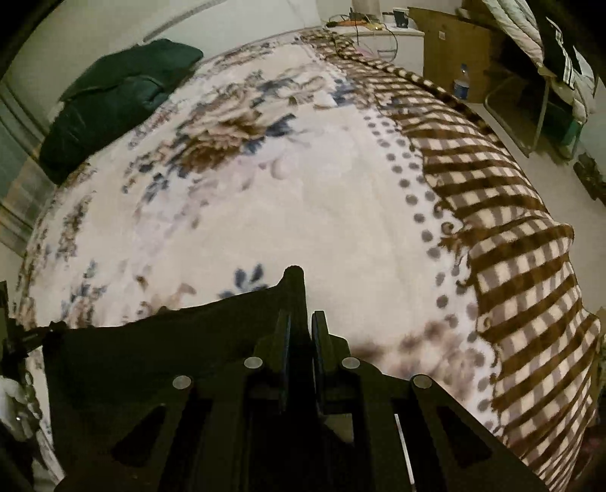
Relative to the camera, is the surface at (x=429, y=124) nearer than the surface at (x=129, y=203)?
Yep.
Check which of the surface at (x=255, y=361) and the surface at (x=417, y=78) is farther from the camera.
surface at (x=417, y=78)
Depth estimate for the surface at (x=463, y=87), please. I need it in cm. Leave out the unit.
71.3
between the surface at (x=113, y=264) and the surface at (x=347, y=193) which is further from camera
surface at (x=113, y=264)
